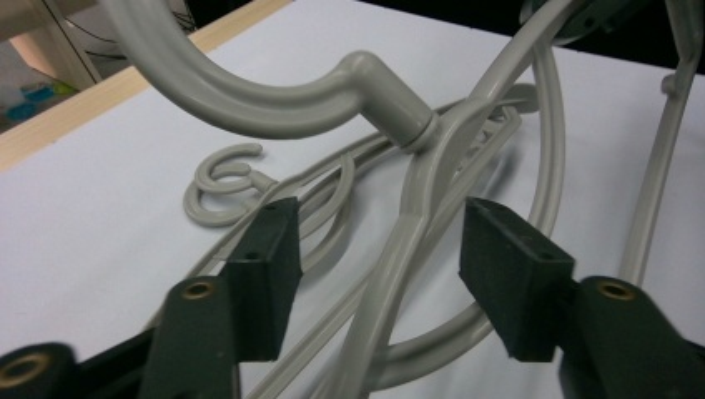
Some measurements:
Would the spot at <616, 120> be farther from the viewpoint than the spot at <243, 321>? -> Yes.
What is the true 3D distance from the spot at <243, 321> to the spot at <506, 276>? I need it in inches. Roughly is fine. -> 2 in.
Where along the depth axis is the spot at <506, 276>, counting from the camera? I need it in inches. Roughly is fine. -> 3 in.
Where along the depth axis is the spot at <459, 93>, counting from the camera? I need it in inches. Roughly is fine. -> 14 in.
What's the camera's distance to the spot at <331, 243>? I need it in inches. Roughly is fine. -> 9 in.
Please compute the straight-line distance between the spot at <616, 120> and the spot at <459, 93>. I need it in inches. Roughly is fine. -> 6 in.
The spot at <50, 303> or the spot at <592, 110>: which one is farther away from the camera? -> The spot at <592, 110>.
